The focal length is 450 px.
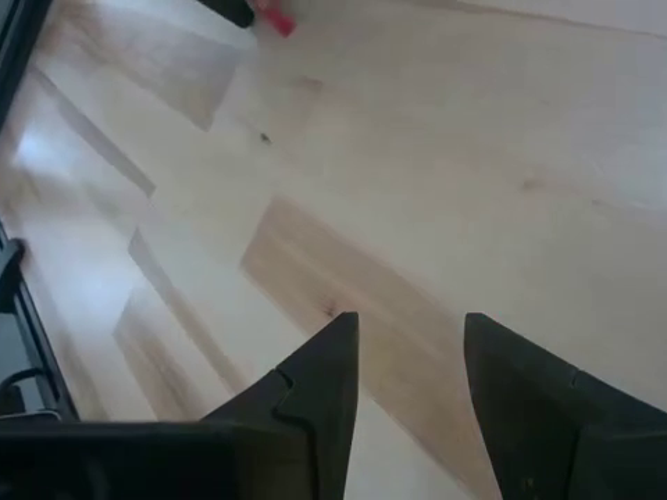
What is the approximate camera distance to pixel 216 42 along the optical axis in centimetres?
26.5

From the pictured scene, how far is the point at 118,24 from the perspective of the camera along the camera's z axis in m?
0.369

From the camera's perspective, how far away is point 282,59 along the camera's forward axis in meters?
0.220

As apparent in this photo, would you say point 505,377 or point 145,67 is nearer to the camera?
point 505,377

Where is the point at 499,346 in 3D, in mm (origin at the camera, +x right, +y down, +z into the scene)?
(32, 18, 84)

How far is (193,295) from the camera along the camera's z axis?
0.749 feet

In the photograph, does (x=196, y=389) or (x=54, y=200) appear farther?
(x=54, y=200)

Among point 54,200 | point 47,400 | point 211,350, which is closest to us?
point 211,350

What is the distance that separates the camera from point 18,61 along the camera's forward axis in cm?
52.3

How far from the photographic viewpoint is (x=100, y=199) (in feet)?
1.061

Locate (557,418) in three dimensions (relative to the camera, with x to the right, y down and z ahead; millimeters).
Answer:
(32, 24, 61)

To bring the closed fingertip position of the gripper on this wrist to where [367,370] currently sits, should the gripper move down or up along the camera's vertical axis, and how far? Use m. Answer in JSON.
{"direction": "down", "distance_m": 0.022}

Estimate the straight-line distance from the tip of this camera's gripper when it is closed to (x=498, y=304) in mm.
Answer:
36

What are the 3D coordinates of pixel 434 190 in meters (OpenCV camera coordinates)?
(0.034, -0.020, 0.150)

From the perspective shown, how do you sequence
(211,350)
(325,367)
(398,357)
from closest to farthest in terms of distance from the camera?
(325,367)
(398,357)
(211,350)

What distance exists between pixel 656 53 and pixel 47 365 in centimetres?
37.6

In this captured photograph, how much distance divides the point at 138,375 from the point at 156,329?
27 mm

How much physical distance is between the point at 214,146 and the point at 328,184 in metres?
0.089

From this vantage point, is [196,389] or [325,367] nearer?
[325,367]

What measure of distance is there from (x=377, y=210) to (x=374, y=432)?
0.077 m

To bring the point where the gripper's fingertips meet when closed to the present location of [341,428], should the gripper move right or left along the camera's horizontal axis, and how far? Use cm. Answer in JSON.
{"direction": "left", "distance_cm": 1.8}

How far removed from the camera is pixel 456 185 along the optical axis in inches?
5.73

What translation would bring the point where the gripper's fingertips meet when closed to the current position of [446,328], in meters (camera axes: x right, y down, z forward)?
(0.016, 0.005, 0.030)

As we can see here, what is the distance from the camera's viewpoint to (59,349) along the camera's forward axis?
1.041 feet

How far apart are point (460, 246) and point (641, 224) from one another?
0.163 ft

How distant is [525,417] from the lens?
7.1cm

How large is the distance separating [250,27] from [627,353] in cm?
23.2
